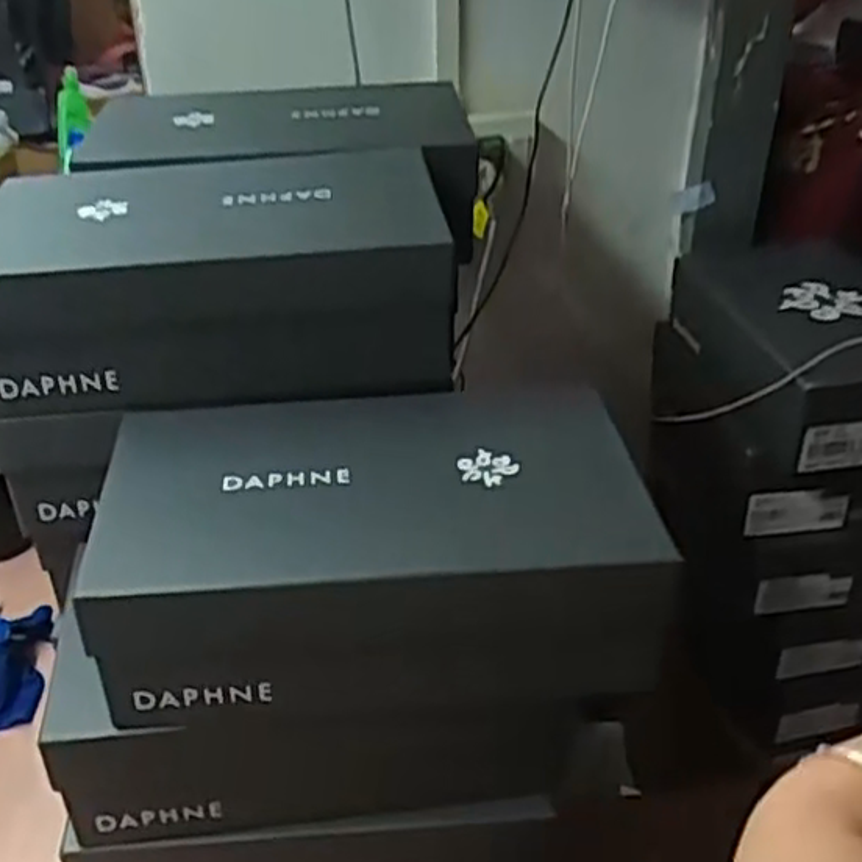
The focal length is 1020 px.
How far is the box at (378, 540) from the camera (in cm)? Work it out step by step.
Edges: (72, 597), (681, 559)
Actual size: about 35.2 cm
Size in the image = sqrt((681 - 72)^2 + (597 - 559)^2) = 610 px
Depth = focal length * actual size / size in the image = 1020 * 35.2 / 610 = 58.9 cm
